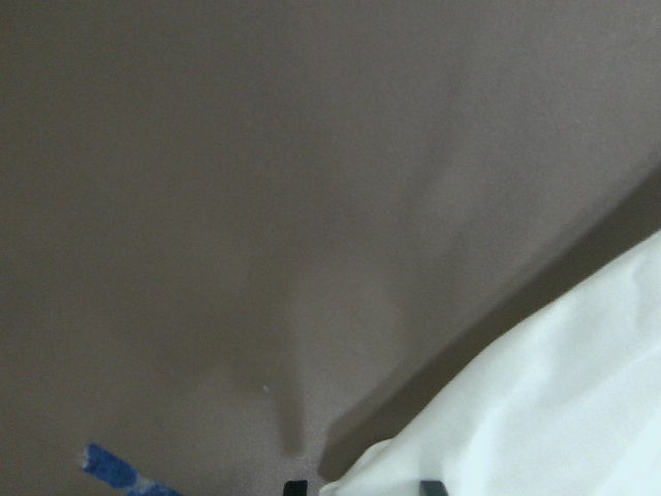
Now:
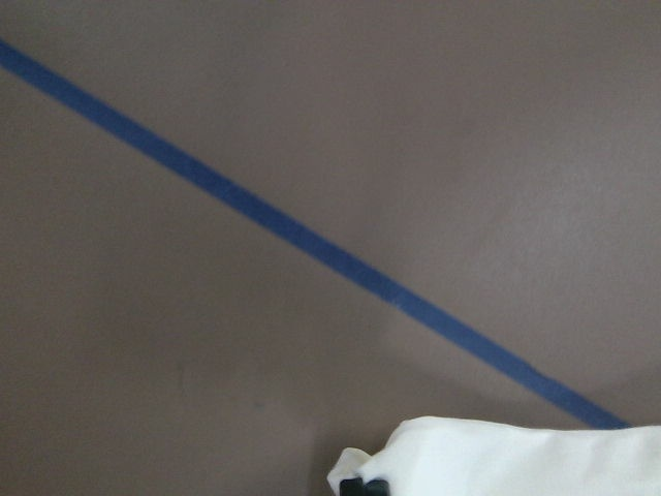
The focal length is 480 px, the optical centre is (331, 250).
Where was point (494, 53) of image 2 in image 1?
out of view
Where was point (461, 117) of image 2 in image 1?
out of view
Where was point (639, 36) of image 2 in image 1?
out of view
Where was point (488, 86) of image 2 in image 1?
out of view
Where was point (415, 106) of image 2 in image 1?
out of view
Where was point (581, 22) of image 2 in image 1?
out of view
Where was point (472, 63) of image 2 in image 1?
out of view
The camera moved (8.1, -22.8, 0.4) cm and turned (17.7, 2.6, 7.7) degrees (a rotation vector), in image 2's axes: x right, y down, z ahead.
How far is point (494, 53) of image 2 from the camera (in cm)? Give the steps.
Match in image 1: out of view, so can't triangulate
Depth ≈ 24.0 cm
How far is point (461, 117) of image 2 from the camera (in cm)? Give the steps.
Match in image 1: out of view, so can't triangulate
Depth ≈ 23.2 cm
